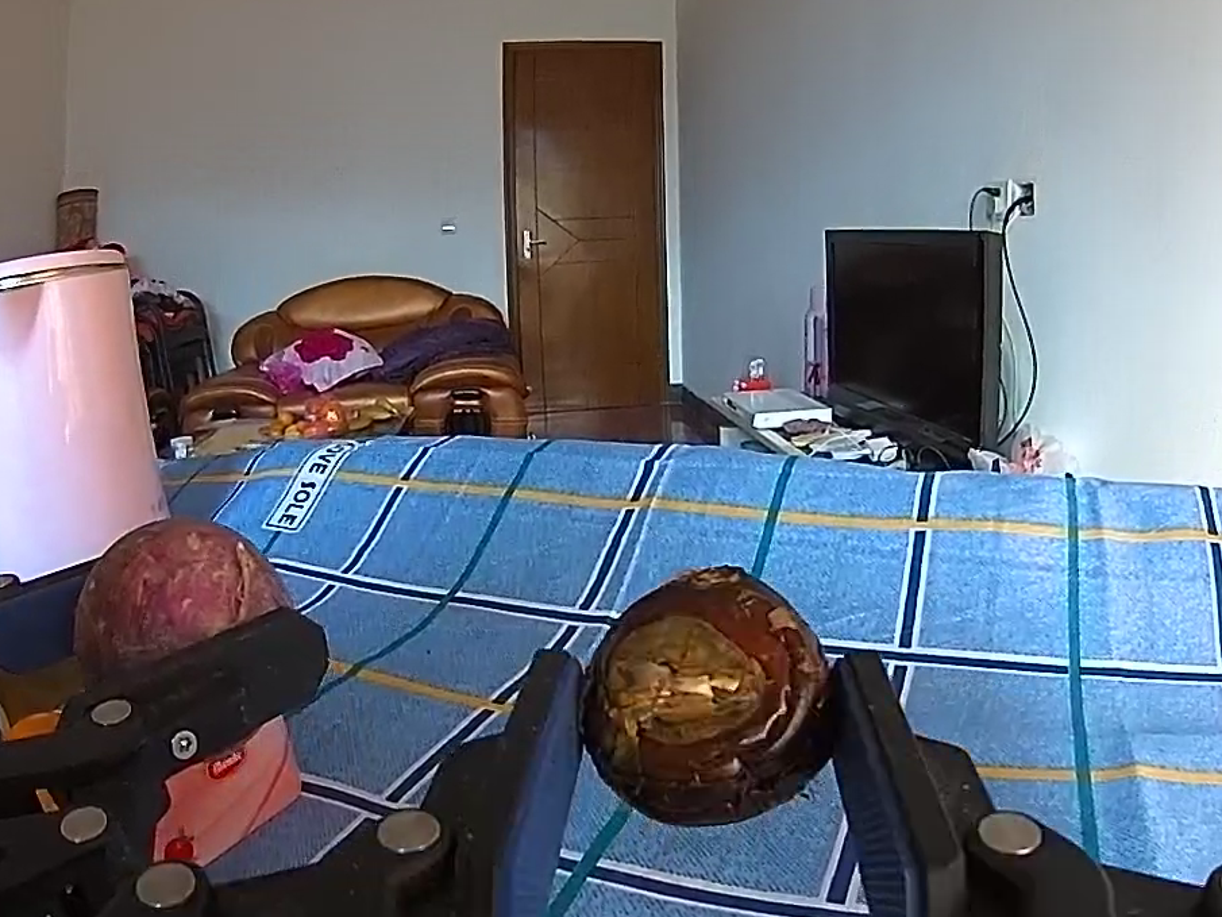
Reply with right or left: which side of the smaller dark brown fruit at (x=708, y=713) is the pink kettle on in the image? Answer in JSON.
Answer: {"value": "left"}
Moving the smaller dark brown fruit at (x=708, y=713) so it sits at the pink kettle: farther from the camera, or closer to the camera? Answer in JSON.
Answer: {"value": "farther"}
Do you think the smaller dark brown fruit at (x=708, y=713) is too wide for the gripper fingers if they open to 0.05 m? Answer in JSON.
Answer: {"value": false}
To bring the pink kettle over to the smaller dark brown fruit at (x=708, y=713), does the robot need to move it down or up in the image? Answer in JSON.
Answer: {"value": "down"}
